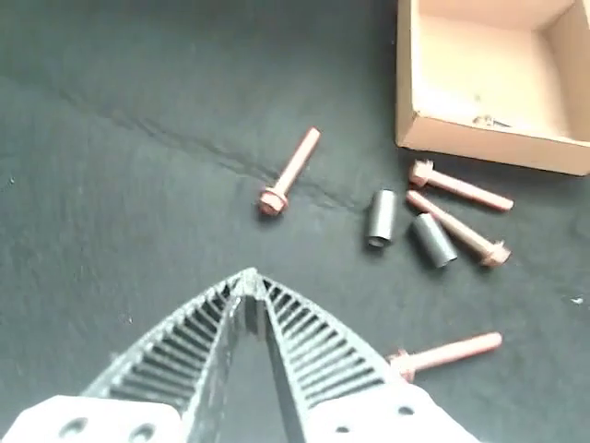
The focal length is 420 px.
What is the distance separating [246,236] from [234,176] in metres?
0.043

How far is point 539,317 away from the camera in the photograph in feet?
0.900

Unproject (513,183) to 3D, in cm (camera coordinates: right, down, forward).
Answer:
(16.5, -2.4, 30.7)

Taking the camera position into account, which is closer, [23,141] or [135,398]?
[135,398]

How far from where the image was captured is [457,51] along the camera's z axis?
1.118 ft

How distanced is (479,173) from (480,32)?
0.128 metres

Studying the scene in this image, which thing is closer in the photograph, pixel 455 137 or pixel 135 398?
pixel 135 398

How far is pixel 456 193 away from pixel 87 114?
0.257 m

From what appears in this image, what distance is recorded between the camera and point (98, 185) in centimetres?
26.6

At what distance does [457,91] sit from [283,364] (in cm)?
29.8

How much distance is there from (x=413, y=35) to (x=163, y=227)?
21.6 cm

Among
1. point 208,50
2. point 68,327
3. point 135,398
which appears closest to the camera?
point 135,398

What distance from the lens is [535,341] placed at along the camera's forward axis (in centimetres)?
26.9

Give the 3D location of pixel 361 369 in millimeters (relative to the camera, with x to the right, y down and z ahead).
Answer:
(15, 32, 86)

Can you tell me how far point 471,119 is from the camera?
316 millimetres

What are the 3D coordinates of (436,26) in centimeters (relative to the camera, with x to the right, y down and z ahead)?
(12.3, -15.5, 34.5)

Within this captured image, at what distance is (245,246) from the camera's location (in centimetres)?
26.5

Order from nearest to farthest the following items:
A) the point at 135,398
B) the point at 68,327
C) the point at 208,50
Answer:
1. the point at 135,398
2. the point at 68,327
3. the point at 208,50

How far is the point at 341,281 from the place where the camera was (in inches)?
10.43

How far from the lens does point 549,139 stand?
27.2 centimetres

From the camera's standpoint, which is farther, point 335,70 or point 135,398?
point 335,70

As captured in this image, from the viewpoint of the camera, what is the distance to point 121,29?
31.1 centimetres

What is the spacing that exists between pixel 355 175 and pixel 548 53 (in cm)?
20.6
